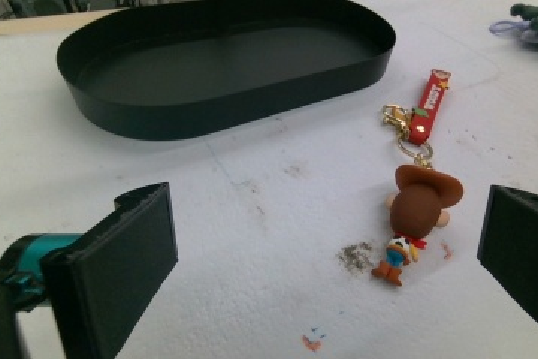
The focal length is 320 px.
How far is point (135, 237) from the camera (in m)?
0.072
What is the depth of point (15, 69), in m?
0.263
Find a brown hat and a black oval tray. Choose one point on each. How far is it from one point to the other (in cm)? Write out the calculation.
Brown hat: pixel (411, 174), depth ≈ 19.2 cm
Black oval tray: pixel (181, 71), depth ≈ 28.4 cm
Offset across the image ≈ 19.2 cm
Depth offset = 28.4 - 19.2 = 9.2 cm
Total distance = √(offset across the image² + depth offset²) = √(19.2² + 9.2²) = 21.3 cm
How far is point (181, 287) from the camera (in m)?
0.159
